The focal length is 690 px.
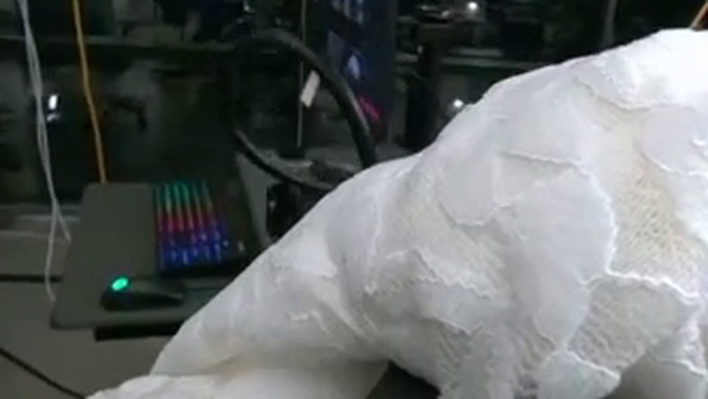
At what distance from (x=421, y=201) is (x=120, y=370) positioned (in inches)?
103.11

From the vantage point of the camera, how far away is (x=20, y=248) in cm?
337.1

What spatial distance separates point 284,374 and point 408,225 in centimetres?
2.9

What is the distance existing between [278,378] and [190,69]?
12.148ft

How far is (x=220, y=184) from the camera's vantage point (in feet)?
5.270

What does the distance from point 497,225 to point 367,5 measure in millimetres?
1120

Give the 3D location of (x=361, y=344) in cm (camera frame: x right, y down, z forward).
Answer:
(0.1, 2.0, 9.3)

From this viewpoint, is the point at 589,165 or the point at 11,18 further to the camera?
the point at 11,18

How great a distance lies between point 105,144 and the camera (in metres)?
3.708

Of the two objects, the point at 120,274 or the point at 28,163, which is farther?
the point at 28,163

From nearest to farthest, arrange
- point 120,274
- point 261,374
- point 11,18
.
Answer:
1. point 261,374
2. point 120,274
3. point 11,18

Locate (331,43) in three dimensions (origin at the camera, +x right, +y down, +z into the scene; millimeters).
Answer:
(-41, -305, 1385)

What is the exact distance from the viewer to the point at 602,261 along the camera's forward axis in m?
0.082

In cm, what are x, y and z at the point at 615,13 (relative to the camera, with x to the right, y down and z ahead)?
(139.0, -98.4, 362.4)

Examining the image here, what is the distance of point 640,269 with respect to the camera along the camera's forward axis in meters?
0.082

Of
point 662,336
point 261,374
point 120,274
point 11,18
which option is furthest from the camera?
point 11,18

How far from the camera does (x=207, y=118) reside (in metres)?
3.705

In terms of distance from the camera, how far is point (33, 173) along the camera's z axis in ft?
12.132

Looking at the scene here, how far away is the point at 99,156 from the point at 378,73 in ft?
9.596

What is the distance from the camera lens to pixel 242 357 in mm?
104

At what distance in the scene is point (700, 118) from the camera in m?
0.090

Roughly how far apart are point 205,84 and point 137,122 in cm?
40.9

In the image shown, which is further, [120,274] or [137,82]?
[137,82]
